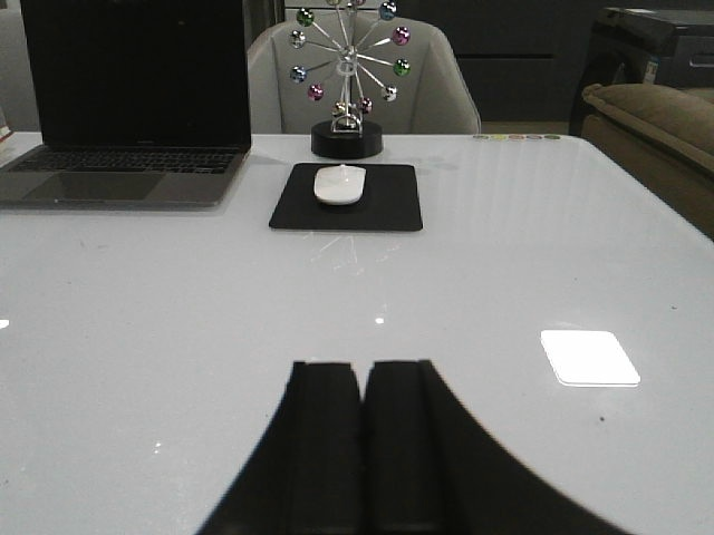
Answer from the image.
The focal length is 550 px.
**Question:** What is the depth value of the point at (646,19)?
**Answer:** I'd say 1748 mm.

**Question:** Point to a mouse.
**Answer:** (343,184)

